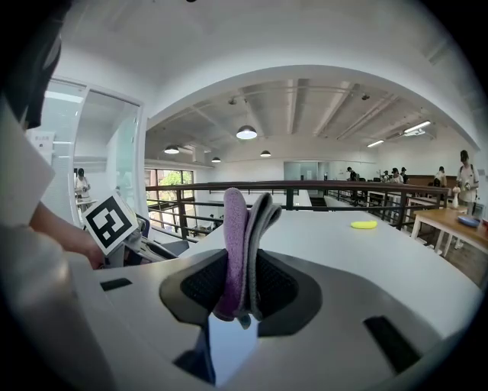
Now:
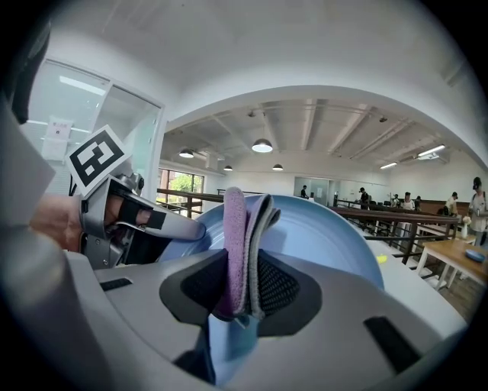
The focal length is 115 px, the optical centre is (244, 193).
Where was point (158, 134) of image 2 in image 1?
[139, 132]
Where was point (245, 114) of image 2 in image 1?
[226, 102]
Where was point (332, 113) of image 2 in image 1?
[315, 94]
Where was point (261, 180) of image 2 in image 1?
[250, 168]
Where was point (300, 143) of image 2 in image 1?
[285, 128]
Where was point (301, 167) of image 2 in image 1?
[289, 151]
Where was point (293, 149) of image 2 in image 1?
[279, 134]
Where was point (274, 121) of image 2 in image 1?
[256, 108]
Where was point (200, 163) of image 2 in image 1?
[187, 157]
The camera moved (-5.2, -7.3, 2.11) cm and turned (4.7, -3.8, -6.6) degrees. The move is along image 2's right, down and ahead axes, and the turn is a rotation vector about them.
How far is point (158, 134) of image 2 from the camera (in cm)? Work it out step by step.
Match in image 1: (139, 132)
Lens distortion: too large to triangulate
Depth by eye ~ 150.6 cm
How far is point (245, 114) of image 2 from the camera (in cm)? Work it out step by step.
Match in image 1: (226, 102)
Lens distortion: too large to triangulate
Depth by eye ~ 349.2 cm
